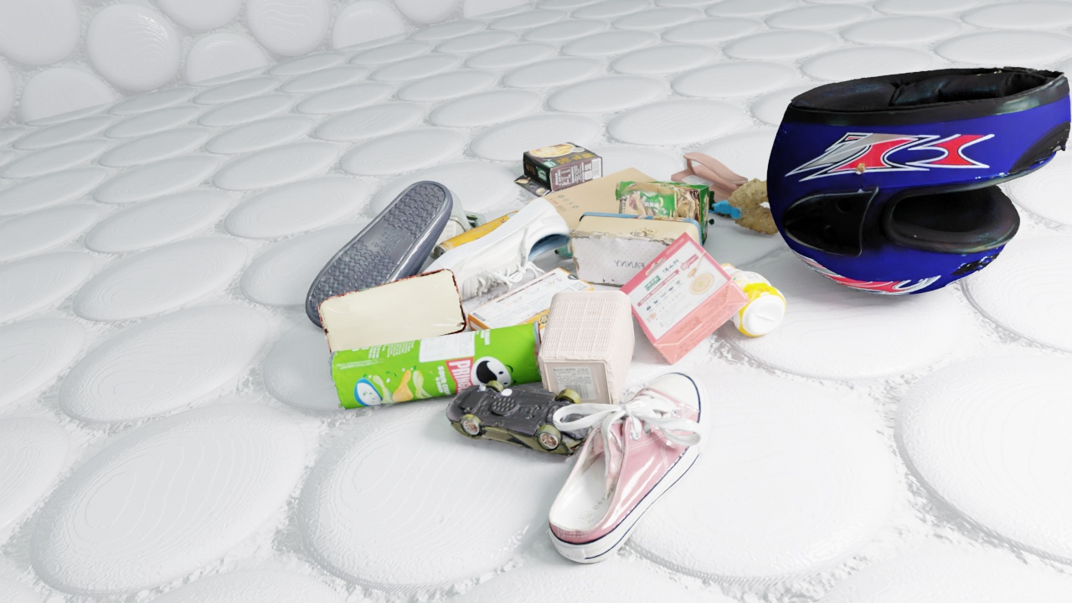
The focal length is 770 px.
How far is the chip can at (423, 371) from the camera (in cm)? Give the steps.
Edges: (333, 383), (537, 350)
True span across the view ≈ 23.3 cm
Span in pixels = √((537 − 333)² + (383 − 350)²) = 207 px
Distance = focal length × true span / span in pixels = 770 × 23.3 / 207 = 86.7 cm
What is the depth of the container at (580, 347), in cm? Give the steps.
Edges: (586, 291), (586, 403)
True span across the view ≈ 12.2 cm
Span in pixels = 403 − 291 = 112 px
Distance = focal length × true span / span in pixels = 770 × 12.2 / 112 = 83.9 cm
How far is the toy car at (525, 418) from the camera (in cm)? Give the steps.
Edges: (449, 404), (588, 430)
True span across the view ≈ 14.6 cm
Span in pixels = √((588 − 449)² + (430 − 404)²) = 141 px
Distance = focal length × true span / span in pixels = 770 × 14.6 / 141 = 79.7 cm
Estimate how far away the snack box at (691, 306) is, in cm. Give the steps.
Edges: (642, 330), (719, 264)
True span across the view ≈ 11.9 cm
Span in pixels = √((719 − 642)² + (330 − 264)²) = 101 px
Distance = focal length × true span / span in pixels = 770 × 11.9 / 101 = 90.7 cm
